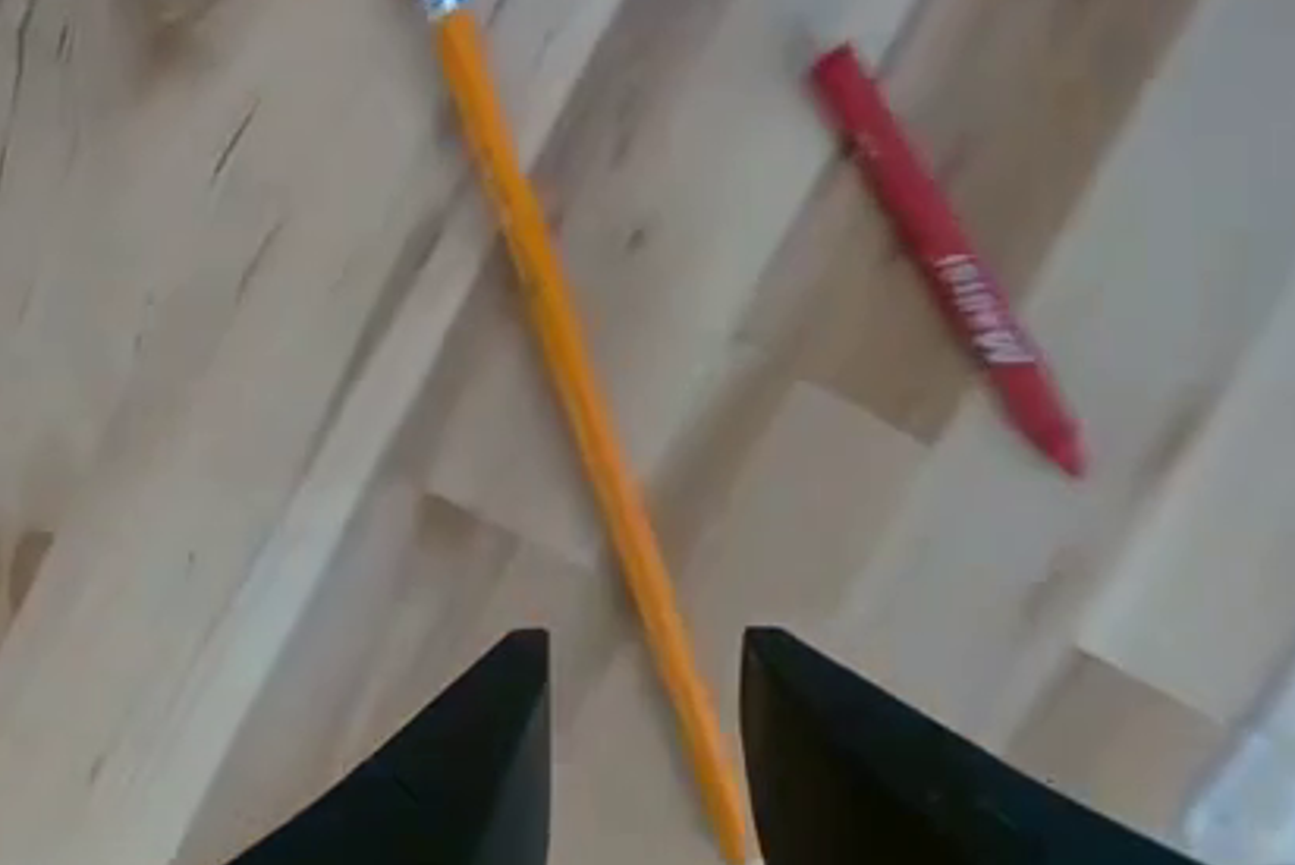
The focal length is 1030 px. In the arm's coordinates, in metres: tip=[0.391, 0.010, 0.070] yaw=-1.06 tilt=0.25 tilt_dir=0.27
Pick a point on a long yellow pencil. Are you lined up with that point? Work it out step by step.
Long yellow pencil: pixel (583, 404)
Spot straight below the gripper: (597, 546)
Error right in the picture ≈ -0.003 m
Error up in the picture ≈ 0.026 m
Picture right, in the arm's axes = (cos(yaw), sin(yaw)) = (cos(-1.06), sin(-1.06)) = (0.489, -0.872)
Picture up, in the arm's axes = (-sin(yaw), cos(yaw)) = (0.872, 0.489)
Move = error right × picture right + error up × picture up = -0.003 × (0.489, -0.872) + 0.026 × (0.872, 0.489) = (0.021, 0.015) m
Target = tip + move = (0.391, 0.010) + (0.021, 0.015) = (0.412, 0.025) m
Length of the move = √(0.021² + 0.015²) = 0.026 m
Lined up (within 0.02 m)? 0.026 ≥ 0.02, so no
